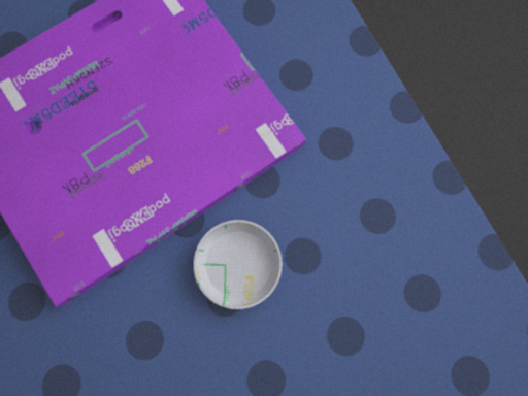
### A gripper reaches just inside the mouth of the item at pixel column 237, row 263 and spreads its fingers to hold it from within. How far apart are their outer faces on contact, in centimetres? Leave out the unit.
5

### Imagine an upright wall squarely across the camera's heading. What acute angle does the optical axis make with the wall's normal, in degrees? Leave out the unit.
80

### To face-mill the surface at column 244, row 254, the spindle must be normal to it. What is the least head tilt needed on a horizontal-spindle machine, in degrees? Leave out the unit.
90

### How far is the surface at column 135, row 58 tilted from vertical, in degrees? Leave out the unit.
90

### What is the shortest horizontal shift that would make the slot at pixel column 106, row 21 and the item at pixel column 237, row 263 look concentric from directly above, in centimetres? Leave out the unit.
19

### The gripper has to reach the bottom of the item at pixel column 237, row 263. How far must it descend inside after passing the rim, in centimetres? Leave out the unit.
1

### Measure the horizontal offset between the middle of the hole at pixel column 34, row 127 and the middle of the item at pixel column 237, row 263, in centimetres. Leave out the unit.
16

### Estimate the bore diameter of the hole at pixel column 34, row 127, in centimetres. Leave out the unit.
1

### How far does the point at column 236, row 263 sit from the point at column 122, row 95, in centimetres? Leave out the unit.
13

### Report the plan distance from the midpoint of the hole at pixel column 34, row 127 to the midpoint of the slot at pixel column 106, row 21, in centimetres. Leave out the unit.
9

